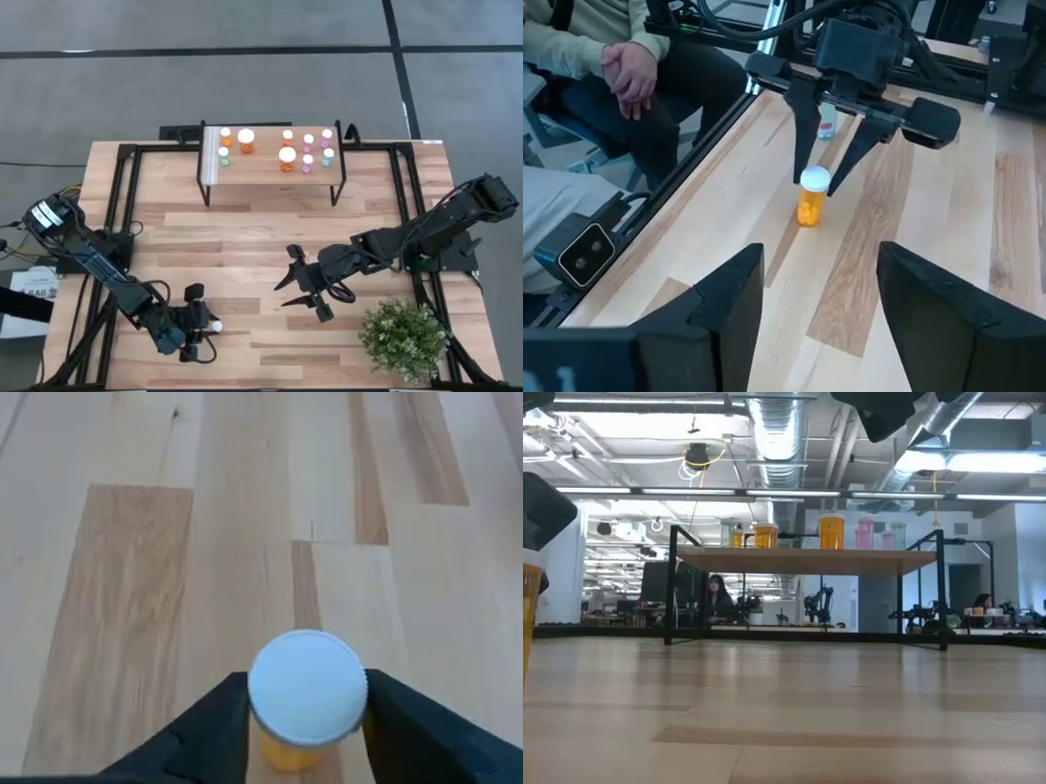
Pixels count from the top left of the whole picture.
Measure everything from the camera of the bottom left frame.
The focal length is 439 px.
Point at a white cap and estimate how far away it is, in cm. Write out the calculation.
Position in the image: (308, 686)
Edges: (249, 687), (366, 687)
Apparent size = 366 − 249 = 117 px
Actual size ≈ 2.5 cm
Depth = focal length × actual size ÷ apparent size = 439 × 2.5 ÷ 117 = 9.4 cm
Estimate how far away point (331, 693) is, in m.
0.094
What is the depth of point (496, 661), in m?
0.172
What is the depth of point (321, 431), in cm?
22.4
